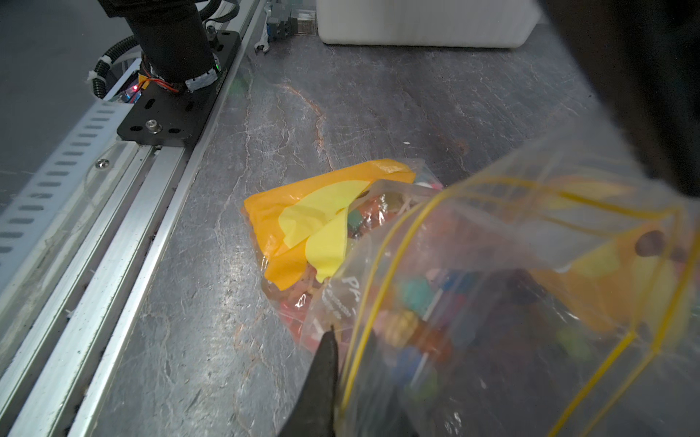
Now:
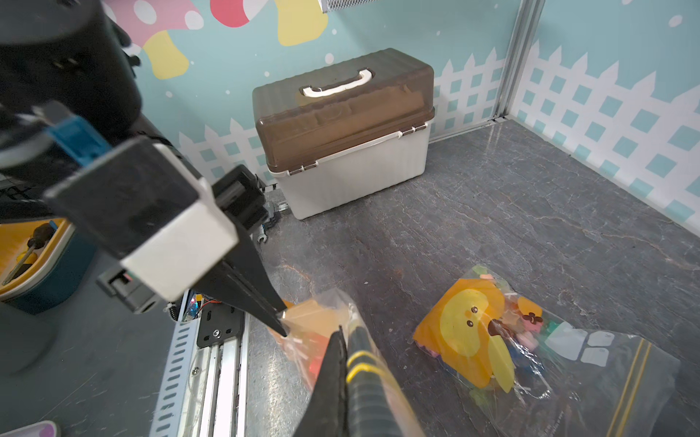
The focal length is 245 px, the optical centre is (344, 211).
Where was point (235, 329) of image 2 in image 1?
[186, 132]
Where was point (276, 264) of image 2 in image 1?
[275, 82]
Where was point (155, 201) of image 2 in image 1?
moved
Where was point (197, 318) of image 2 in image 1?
[130, 103]
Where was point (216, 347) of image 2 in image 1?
[147, 148]
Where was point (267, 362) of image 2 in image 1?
[222, 191]
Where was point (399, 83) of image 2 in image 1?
out of view
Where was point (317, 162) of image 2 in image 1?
out of view
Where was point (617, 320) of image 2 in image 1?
out of view
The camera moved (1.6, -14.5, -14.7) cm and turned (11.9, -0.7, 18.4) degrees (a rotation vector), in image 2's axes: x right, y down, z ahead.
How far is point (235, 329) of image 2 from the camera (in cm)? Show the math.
Same point in image 1: (186, 132)
Lens distortion: small, but non-square pixels can throw off triangulation
Depth by eye: about 38.9 cm
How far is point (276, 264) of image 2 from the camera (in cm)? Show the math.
Same point in image 1: (275, 82)
Lens distortion: small, but non-square pixels can throw off triangulation
Depth by eye: about 46.9 cm
